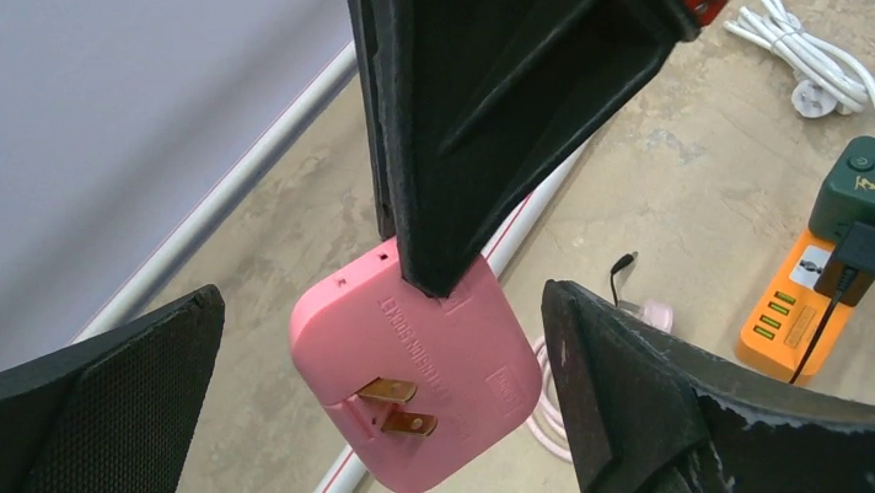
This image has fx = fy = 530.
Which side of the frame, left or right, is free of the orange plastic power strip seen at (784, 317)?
Left.
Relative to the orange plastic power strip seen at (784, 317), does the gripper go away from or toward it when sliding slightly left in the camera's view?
Away from.
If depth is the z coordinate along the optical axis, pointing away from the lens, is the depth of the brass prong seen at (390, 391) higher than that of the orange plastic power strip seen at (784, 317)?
No.
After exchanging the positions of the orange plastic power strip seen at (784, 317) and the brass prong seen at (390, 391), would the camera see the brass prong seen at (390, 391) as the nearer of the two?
No.
